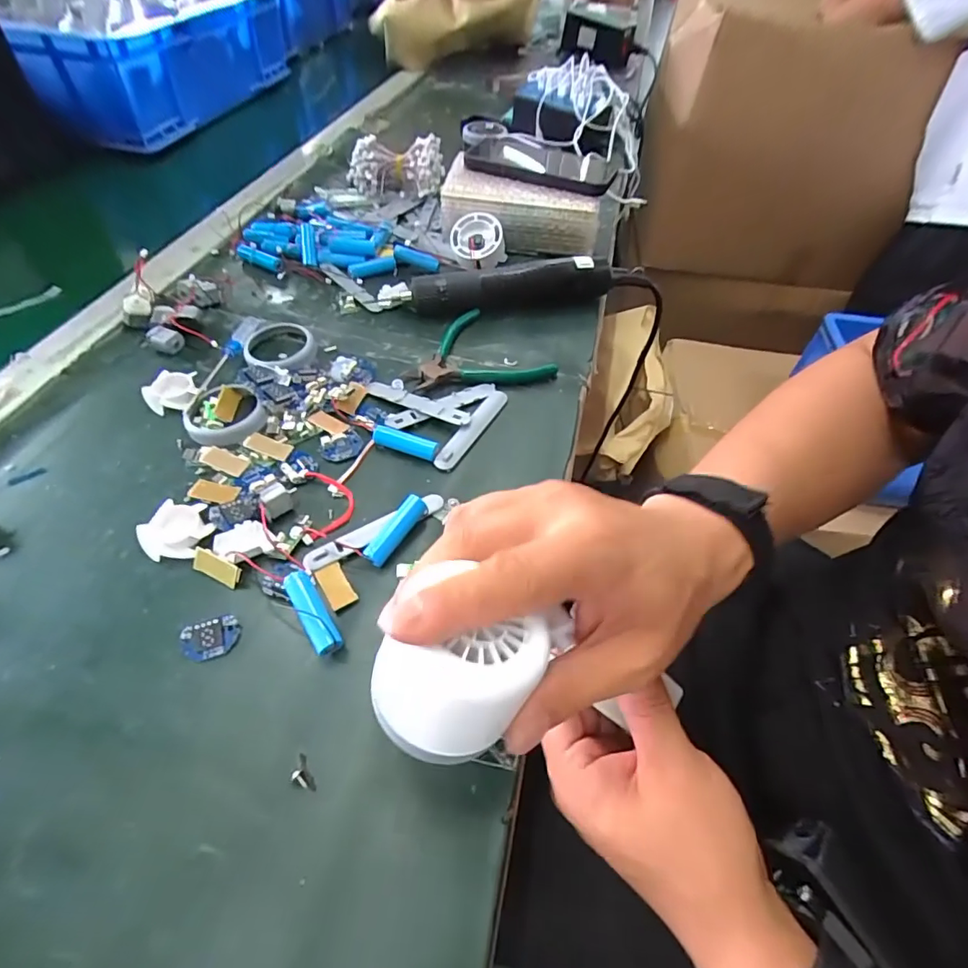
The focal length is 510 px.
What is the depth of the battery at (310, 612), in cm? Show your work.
Edge pixels: (292, 571), (333, 653)
Physical span ≈ 5.1 cm
Apparent span = √((333 - 292)² + (653 - 571)²) = 92 px
Depth = focal length · physical span / apparent span = 510 · 5.1 / 92 = 28.3 cm
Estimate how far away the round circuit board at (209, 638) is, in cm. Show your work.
Edge pixels: (180, 648), (240, 629)
Physical span ≈ 3.5 cm
Apparent span = √((240 - 180)² + (648 - 629)²) = 63 px
Depth = focal length · physical span / apparent span = 510 · 3.5 / 63 = 28.3 cm
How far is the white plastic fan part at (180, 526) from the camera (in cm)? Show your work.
Edge pixels: (135, 530), (214, 530)
Physical span ≈ 4.9 cm
Apparent span = 214 - 135 = 79 px
Depth = focal length · physical span / apparent span = 510 · 4.9 / 79 = 31.6 cm
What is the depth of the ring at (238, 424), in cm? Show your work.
Edge pixels: (182, 415), (267, 415)
Physical span ≈ 6.4 cm
Apparent span = 267 - 182 = 85 px
Depth = focal length · physical span / apparent span = 510 · 6.4 / 85 = 38.4 cm
